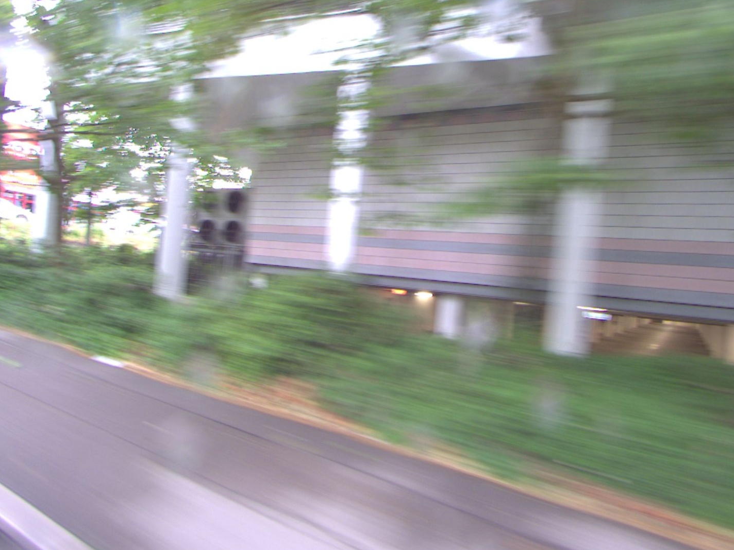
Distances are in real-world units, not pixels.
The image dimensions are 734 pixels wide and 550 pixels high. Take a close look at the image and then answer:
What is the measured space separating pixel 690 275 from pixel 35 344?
11.7m

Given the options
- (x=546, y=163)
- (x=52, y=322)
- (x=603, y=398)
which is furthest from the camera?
(x=52, y=322)

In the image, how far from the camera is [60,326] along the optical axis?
7.05 meters

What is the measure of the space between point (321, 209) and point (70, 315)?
9.54m

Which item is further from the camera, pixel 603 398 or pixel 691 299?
pixel 691 299

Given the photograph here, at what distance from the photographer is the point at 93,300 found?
703cm

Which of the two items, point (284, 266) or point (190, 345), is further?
point (284, 266)

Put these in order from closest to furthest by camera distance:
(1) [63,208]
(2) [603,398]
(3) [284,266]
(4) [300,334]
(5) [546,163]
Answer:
(5) [546,163]
(2) [603,398]
(4) [300,334]
(1) [63,208]
(3) [284,266]

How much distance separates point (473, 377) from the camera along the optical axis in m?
4.31

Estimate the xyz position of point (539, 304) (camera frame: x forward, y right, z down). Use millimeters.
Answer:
(5222, 1793, 296)

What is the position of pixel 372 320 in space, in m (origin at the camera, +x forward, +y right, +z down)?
(6.00, 0.07, 0.52)

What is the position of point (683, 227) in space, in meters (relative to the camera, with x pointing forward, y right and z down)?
(10.58, 6.68, -0.97)

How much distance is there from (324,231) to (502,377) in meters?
11.9

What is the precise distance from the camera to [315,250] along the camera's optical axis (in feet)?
52.2

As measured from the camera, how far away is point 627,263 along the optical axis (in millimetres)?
11109

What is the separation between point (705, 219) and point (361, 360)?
8.58 m

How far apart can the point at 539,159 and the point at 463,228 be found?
4.32 ft

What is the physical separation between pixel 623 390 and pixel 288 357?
329cm

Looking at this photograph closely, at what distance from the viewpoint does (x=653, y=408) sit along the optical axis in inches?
144

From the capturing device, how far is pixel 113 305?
7028 millimetres

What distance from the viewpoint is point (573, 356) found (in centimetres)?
954

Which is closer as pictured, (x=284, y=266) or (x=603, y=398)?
(x=603, y=398)

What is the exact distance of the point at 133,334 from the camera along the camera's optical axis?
284 inches
